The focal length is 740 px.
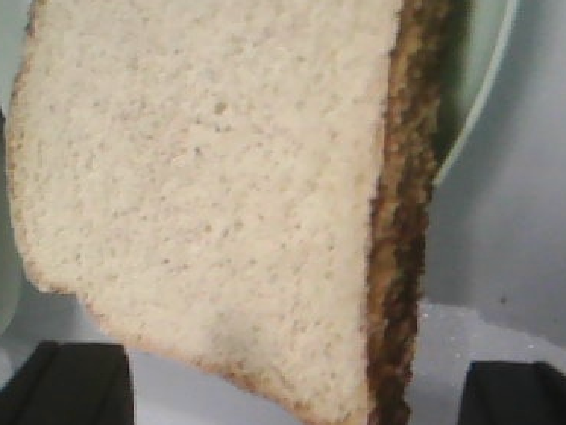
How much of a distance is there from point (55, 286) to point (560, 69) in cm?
14.3

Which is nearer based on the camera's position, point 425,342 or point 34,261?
point 425,342

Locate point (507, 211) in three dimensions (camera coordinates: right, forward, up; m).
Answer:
(0.048, 0.159, 0.000)

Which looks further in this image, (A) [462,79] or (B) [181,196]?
(B) [181,196]

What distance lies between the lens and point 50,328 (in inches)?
12.08

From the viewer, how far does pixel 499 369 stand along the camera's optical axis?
10.5cm

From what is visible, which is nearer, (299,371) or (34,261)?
(299,371)

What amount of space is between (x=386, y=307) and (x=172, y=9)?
0.086 meters

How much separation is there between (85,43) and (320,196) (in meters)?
0.090

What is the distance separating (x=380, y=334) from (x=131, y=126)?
0.086 m

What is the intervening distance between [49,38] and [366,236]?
4.72 inches

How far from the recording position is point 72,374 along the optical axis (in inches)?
3.96

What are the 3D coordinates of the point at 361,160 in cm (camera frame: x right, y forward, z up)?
(1.5, 13.7, 1.0)

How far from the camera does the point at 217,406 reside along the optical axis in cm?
24.6

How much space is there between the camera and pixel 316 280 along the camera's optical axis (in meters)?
0.146

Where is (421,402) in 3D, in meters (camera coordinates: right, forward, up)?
(0.035, 0.188, -0.049)

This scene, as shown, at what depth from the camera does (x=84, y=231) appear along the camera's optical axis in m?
0.201

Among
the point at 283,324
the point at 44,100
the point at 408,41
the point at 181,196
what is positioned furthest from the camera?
the point at 44,100

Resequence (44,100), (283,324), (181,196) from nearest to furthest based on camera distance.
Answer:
(283,324) → (181,196) → (44,100)

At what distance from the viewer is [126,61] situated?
0.186m

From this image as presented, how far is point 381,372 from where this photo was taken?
14.0cm

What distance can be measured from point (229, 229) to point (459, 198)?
5.2 centimetres

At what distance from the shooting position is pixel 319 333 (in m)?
0.146
